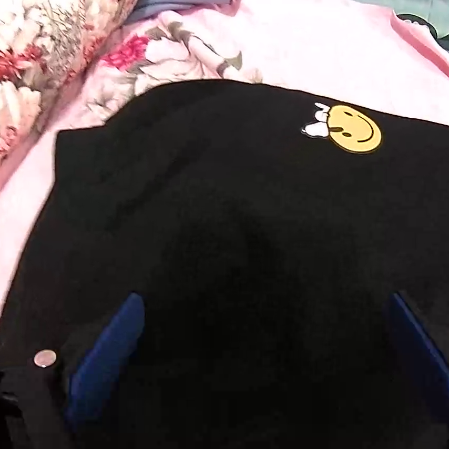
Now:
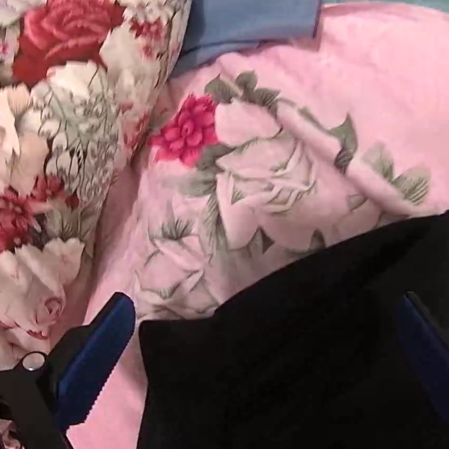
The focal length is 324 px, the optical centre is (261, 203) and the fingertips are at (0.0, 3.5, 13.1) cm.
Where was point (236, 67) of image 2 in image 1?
[170, 19]
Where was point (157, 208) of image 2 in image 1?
[94, 91]
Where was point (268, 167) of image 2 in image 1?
[174, 74]
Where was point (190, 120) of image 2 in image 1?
[130, 48]
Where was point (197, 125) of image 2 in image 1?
[134, 50]
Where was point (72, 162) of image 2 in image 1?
[51, 44]
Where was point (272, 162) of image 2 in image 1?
[177, 71]
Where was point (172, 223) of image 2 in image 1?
[102, 96]
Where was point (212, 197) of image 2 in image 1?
[132, 85]
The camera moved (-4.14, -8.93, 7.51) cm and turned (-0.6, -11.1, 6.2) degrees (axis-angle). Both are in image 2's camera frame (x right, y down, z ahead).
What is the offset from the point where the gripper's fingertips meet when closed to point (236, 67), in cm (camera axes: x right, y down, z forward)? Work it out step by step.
Same point in image 1: (170, 19)
Lens distortion: too large to triangulate
Depth ≈ 25.0 cm
Right of the camera ≈ -2.1 cm
Down from the camera ≈ -11.2 cm
Offset = (right, down, depth) - fingertips = (-2.1, -11.2, 25.0) - (0.0, 3.5, 13.1) = (-2.1, -14.7, 11.9) cm
Is that point where the fingertips would close? no
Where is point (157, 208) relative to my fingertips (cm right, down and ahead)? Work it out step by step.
Same point in image 1: (94, 91)
Lens distortion: too large to triangulate
Depth ≈ 18.8 cm
Right of the camera ≈ -6.2 cm
Down from the camera ≈ 0.3 cm
Offset = (right, down, depth) - fingertips = (-6.2, 0.3, 18.8) - (0.0, 3.5, 13.1) = (-6.2, -3.2, 5.7) cm
Is that point where the fingertips would close? no
